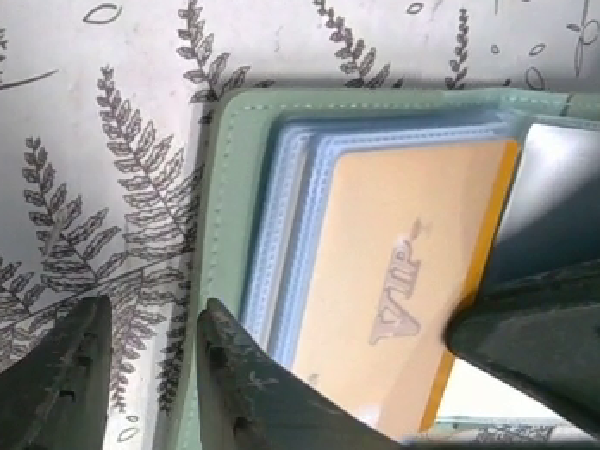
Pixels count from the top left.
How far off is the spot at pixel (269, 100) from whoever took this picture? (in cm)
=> The camera is 14.7 cm from the spot at pixel (269, 100).
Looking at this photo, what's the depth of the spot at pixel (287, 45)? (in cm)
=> The depth is 14.9 cm.
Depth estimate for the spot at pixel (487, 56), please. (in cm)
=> Roughly 18.7 cm.
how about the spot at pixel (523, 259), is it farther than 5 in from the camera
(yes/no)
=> Yes.
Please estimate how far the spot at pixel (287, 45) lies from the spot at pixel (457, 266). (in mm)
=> Just about 77 mm.
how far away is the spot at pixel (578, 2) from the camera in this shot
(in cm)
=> It's roughly 20.0 cm from the lens.
